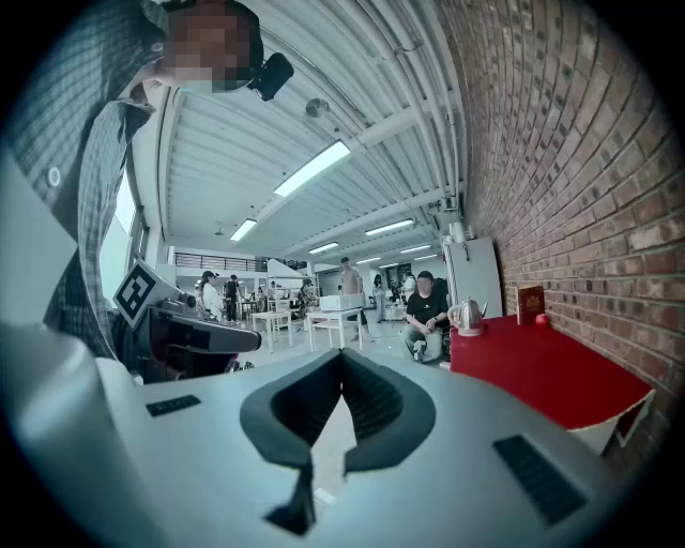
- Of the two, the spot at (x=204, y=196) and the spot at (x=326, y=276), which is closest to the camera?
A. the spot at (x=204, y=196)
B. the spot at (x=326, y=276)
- A. the spot at (x=204, y=196)
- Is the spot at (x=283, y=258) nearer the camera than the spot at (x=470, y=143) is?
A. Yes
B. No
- B. No
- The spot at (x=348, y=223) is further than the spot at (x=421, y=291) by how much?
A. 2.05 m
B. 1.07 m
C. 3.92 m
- A. 2.05 m
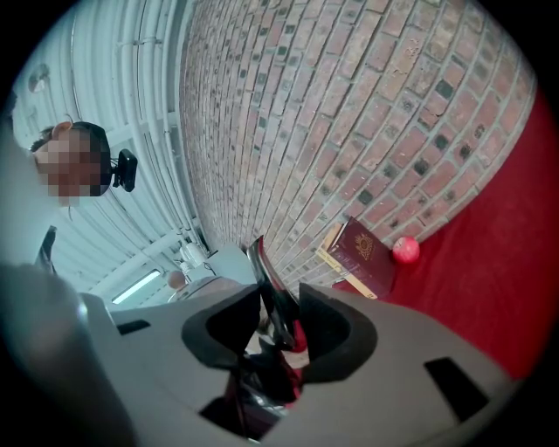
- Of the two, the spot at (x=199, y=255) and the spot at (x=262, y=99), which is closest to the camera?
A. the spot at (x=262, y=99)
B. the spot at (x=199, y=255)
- A. the spot at (x=262, y=99)
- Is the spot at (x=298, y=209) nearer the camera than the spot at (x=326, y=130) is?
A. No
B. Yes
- A. No
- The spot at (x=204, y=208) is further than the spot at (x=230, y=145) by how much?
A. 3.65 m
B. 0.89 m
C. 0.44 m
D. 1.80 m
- B. 0.89 m
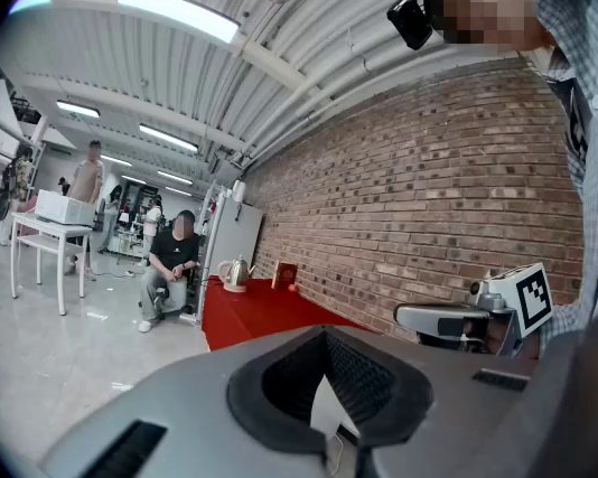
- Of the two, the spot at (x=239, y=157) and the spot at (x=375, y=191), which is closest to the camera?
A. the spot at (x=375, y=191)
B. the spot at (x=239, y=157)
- A. the spot at (x=375, y=191)
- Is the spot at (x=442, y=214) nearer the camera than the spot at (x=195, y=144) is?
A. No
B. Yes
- B. Yes
